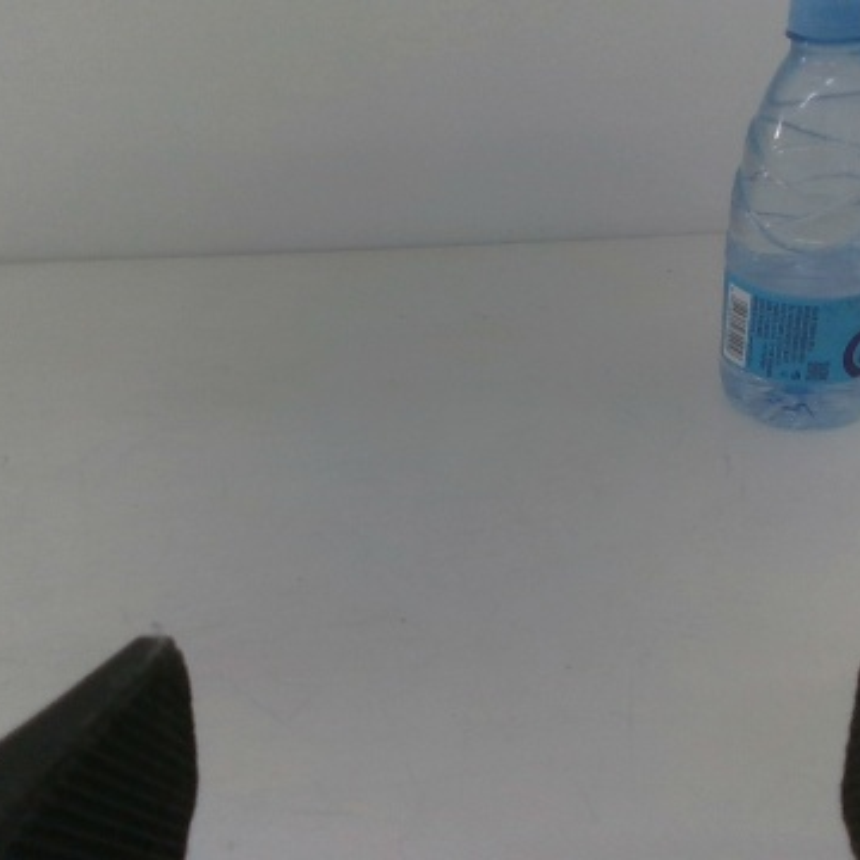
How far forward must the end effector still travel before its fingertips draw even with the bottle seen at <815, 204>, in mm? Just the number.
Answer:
301
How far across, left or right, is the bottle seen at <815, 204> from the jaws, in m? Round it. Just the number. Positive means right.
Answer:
0.12
